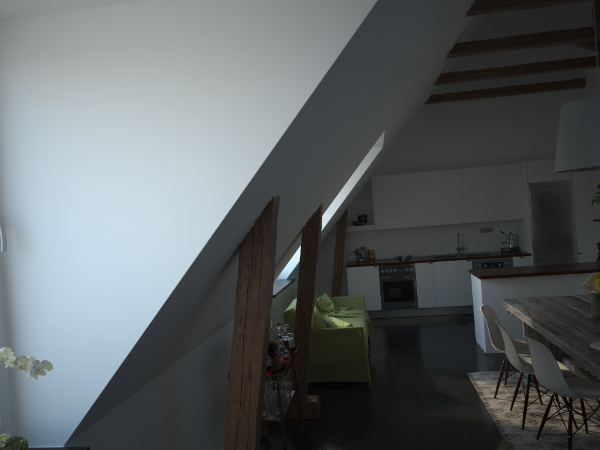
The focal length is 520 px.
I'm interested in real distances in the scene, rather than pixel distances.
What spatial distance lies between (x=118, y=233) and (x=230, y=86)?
684 millimetres

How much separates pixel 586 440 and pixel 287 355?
7.28 feet

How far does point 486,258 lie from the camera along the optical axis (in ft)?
27.1

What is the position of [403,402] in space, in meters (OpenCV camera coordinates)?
(0.94, 1.62, 4.75)

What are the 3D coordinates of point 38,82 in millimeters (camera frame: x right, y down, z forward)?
(-990, -540, 1966)

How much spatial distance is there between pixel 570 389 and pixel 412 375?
2243 millimetres

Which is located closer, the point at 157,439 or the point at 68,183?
the point at 68,183

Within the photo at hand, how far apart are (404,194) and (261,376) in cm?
665

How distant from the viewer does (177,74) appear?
6.19 ft

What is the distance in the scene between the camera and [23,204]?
199 centimetres

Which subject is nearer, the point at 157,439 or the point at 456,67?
the point at 157,439

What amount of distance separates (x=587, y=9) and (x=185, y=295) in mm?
7965

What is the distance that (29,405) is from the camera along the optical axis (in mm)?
2003

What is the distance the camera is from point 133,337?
6.35ft

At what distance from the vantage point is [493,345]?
459 centimetres

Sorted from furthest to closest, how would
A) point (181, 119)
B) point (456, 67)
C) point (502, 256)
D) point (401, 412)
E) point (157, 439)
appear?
point (456, 67) → point (502, 256) → point (401, 412) → point (157, 439) → point (181, 119)

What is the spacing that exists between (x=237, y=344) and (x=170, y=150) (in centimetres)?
101

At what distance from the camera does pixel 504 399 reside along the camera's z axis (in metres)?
4.59

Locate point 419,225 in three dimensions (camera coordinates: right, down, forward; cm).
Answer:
(199, 1, 867)

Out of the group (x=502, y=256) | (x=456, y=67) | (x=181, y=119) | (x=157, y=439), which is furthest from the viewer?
(x=456, y=67)

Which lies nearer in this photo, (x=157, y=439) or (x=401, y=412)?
(x=157, y=439)

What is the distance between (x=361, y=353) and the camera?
5260 mm

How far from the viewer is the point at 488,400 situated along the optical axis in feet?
15.1
